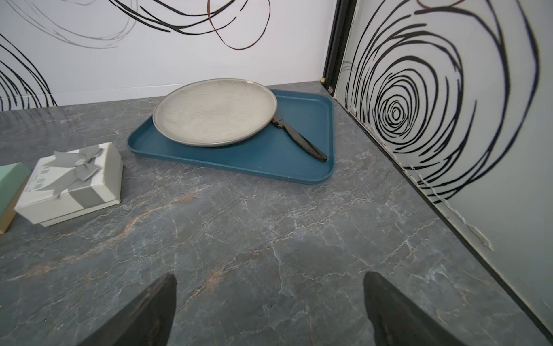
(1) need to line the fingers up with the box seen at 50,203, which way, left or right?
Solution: left
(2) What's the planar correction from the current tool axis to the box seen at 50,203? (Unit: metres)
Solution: left: 0.224 meters and down: 0.025 meters
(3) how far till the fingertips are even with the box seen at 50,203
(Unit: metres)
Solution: about 0.096 meters
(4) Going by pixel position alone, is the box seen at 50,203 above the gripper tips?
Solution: yes
